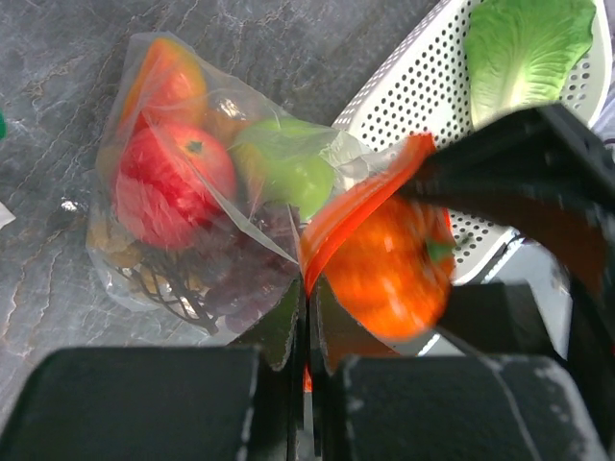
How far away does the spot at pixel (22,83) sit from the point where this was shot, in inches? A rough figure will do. 11 inches.
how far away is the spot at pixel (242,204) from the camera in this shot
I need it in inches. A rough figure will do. 10 inches.
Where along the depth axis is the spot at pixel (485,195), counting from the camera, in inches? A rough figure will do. 5 inches.
